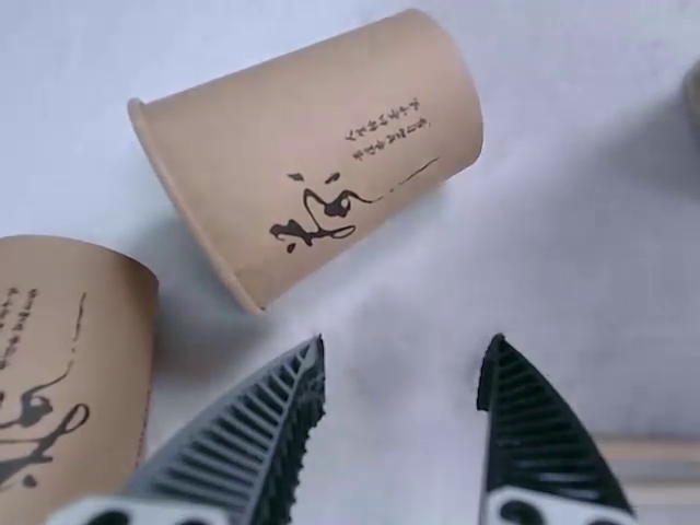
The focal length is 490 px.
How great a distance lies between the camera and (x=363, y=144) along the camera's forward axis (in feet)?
0.42

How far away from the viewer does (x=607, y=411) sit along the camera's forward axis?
0.14 meters

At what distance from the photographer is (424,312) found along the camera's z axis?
16.4 cm

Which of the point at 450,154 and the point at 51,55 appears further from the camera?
the point at 51,55

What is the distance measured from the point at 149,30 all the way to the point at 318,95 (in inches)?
6.12

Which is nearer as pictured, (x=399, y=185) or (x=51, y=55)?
(x=399, y=185)

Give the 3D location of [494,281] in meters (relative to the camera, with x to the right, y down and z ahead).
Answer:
(0.048, 0.005, 0.161)

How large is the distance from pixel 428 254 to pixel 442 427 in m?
0.06

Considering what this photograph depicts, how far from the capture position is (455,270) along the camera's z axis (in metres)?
0.17

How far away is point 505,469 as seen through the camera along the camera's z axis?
85mm

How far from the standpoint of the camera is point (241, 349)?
177 mm

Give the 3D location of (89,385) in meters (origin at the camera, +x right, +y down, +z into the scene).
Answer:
(-0.066, 0.031, 0.127)

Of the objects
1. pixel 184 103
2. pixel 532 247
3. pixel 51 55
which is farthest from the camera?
pixel 51 55

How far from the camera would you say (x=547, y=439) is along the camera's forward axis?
0.09 meters

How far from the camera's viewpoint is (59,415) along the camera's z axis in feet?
0.39

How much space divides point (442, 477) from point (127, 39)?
0.23 metres

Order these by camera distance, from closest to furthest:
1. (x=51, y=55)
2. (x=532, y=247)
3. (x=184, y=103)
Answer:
(x=184, y=103), (x=532, y=247), (x=51, y=55)

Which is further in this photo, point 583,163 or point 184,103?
point 583,163

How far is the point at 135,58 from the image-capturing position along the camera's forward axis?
0.757 feet

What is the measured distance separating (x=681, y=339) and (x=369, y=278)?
0.313ft

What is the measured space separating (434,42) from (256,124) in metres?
0.05

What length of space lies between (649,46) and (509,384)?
13.6 cm

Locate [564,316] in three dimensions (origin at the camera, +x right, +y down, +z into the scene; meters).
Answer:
(0.067, 0.016, 0.153)
